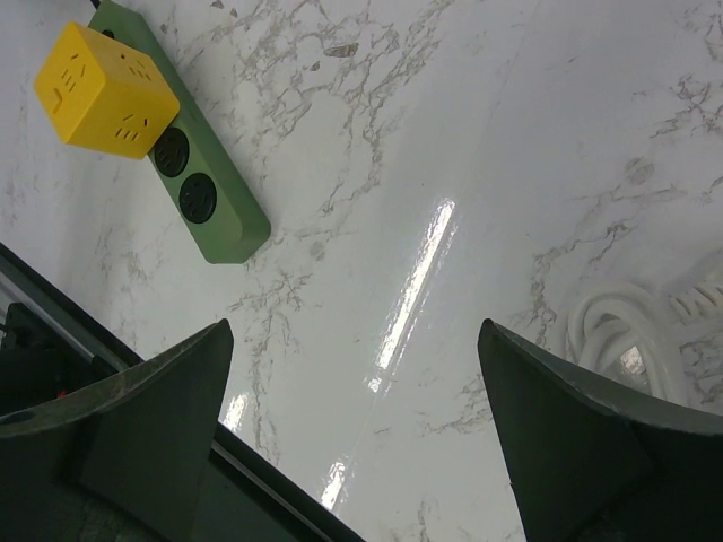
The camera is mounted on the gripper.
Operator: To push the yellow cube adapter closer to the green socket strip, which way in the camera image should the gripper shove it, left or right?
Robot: right
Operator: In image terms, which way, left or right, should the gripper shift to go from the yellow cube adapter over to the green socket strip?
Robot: right
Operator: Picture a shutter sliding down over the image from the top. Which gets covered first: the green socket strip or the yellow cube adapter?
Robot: the yellow cube adapter
